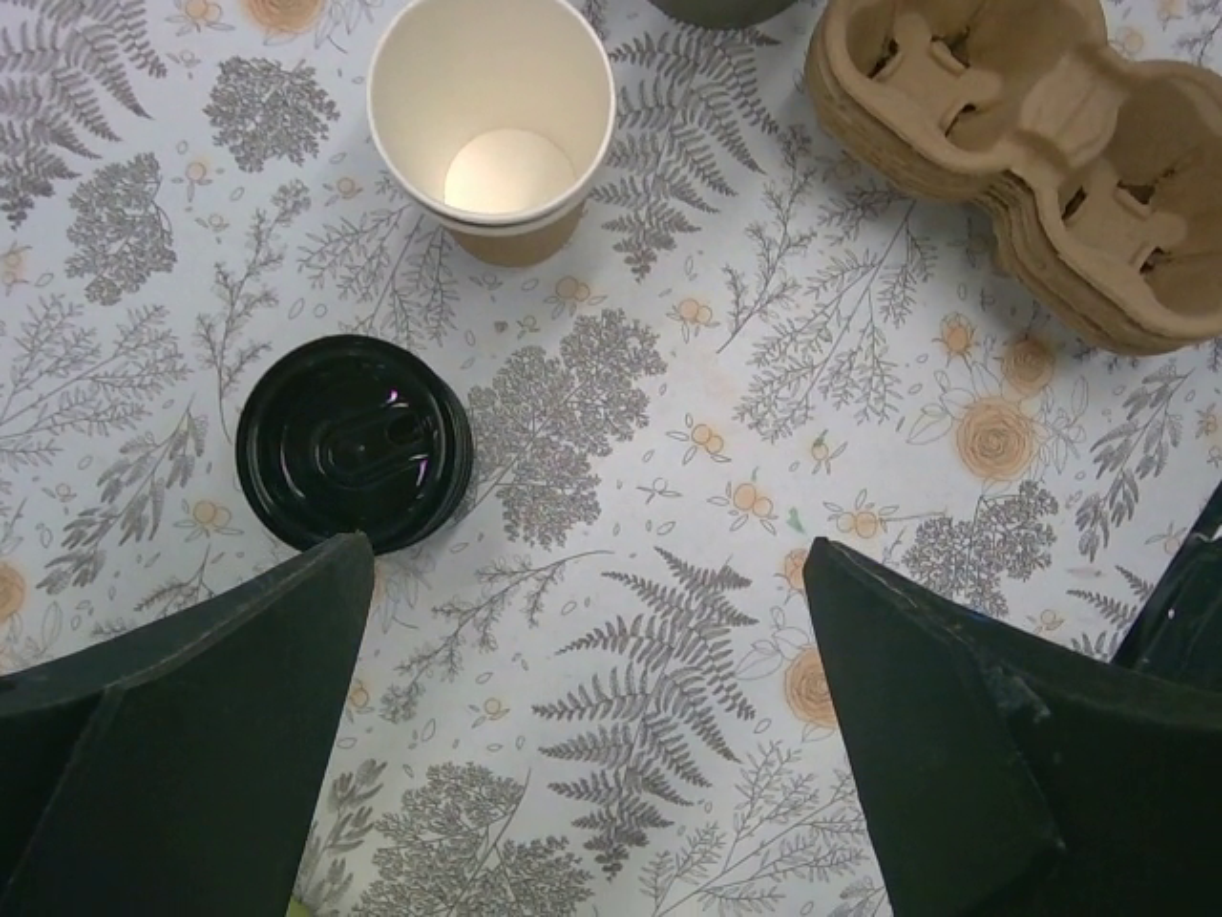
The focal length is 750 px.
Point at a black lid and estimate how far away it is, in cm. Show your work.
Position in the image: (358, 440)
Endpoints: (238, 438), (472, 449)
Size in pixels = sqrt((472 - 238)^2 + (449 - 438)^2) = 234 px
Physical size: about 9.3 cm
Distance = focal length * physical size / size in pixels = 750 * 9.3 / 234 = 29.8 cm
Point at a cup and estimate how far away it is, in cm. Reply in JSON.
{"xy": [493, 125], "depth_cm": 34.5}
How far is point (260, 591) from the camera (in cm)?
11.1
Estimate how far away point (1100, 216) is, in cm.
34.2
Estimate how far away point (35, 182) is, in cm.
35.5
